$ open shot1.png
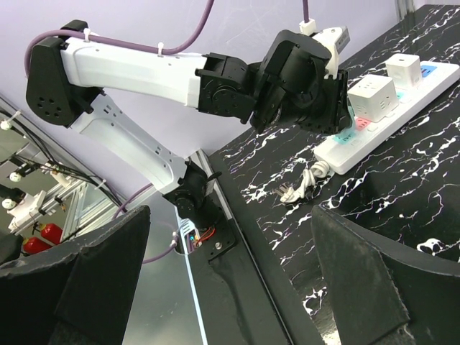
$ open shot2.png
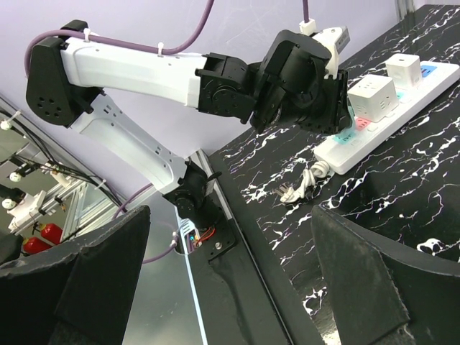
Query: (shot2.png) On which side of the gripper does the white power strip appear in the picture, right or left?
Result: Right
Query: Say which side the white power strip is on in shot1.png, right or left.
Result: Right
